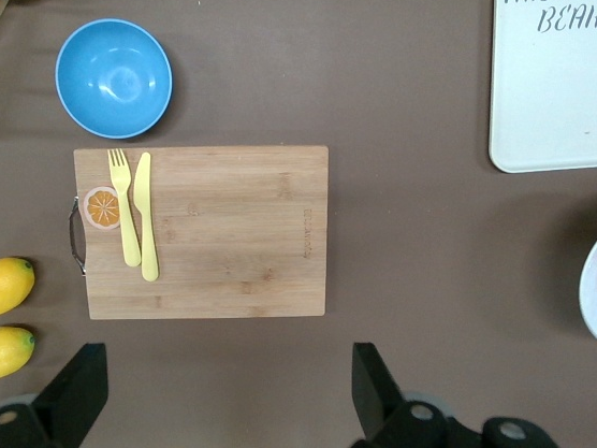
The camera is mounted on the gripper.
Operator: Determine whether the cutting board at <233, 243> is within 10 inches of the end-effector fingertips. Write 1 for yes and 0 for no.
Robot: 0
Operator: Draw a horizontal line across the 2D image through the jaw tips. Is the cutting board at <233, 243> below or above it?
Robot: above
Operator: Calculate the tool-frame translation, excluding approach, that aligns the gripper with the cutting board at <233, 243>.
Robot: left by 0.9 inches and down by 1.5 inches
